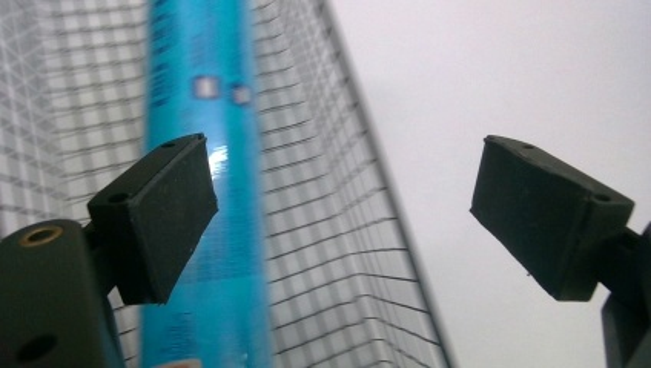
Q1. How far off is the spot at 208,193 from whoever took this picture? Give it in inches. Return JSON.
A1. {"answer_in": 3.9}

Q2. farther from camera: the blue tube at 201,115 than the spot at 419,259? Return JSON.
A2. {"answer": false}

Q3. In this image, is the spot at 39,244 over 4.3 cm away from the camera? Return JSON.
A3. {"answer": true}

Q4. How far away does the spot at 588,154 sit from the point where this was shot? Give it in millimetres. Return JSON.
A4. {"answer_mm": 265}

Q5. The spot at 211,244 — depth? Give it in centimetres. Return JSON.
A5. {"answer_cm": 13.3}

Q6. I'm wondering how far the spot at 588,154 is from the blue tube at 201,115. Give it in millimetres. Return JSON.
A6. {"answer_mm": 291}

